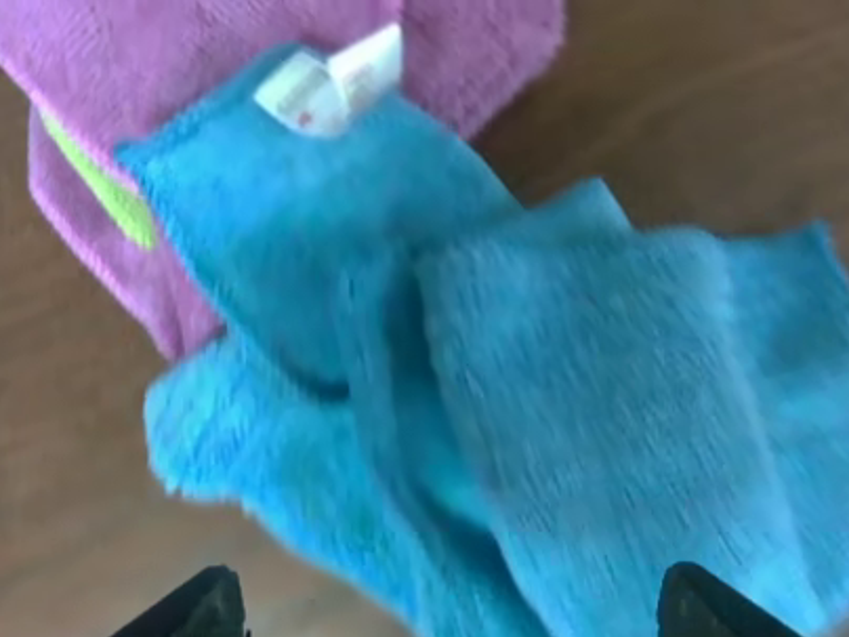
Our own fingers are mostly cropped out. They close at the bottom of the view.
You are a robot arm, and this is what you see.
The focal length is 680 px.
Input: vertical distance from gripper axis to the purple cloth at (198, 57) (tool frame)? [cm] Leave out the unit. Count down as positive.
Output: -7.1
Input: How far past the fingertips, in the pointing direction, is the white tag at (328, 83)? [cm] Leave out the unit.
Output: 8.0
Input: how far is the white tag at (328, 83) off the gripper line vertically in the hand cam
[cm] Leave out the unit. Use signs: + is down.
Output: -6.6
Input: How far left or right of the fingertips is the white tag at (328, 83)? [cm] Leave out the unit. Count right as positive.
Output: -2.4
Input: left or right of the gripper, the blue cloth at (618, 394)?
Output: right
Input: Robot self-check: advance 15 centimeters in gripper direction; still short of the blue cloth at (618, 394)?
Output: No
